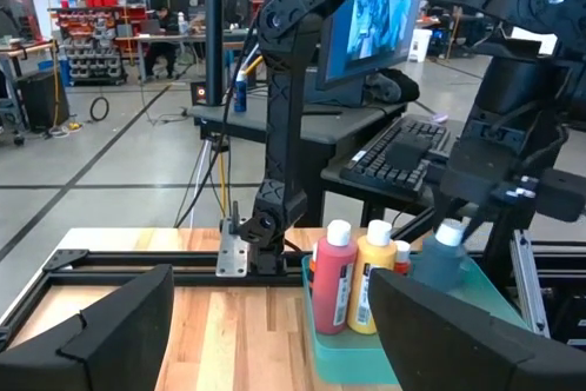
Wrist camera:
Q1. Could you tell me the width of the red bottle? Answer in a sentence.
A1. The true width of the red bottle is 4.5 cm.

